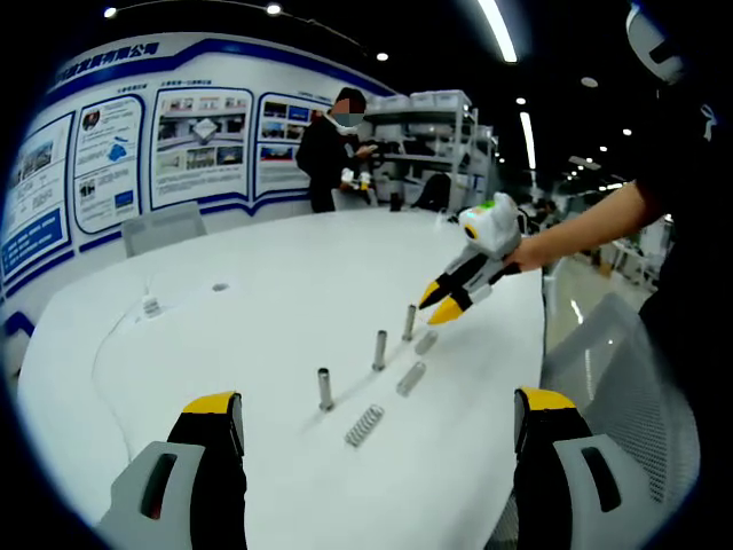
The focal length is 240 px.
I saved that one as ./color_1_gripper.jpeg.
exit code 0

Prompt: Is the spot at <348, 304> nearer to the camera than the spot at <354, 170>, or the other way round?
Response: the spot at <348, 304>

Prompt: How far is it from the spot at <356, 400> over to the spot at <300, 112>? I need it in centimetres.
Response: 272.0 centimeters

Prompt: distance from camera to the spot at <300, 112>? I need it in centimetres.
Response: 203.2 centimeters

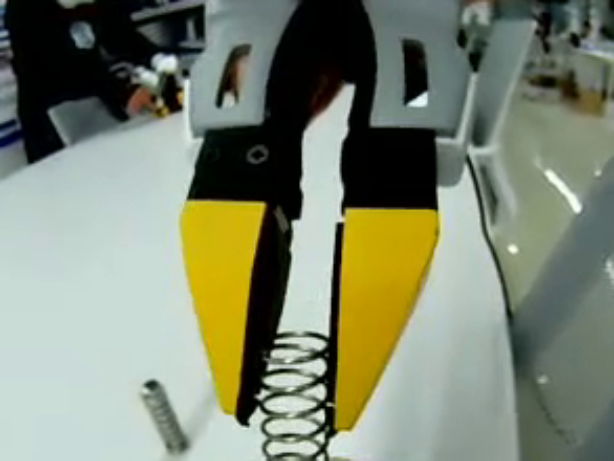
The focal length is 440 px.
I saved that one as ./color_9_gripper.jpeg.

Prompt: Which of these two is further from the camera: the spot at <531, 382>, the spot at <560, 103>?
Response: the spot at <560, 103>

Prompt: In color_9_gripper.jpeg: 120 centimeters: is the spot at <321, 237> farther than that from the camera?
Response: no

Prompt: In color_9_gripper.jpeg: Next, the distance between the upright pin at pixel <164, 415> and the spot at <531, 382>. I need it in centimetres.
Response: 26.8 centimeters

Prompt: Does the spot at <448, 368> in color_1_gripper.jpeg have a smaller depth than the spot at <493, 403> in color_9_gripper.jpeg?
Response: no

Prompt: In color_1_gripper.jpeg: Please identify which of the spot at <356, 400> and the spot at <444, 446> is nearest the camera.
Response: the spot at <444, 446>

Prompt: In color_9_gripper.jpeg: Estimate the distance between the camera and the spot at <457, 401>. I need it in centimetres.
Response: 27.5 centimeters

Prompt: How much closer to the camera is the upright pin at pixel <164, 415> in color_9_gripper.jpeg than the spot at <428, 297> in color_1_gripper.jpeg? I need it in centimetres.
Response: 11.5 centimeters

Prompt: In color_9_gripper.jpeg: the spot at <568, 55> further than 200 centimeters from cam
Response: yes

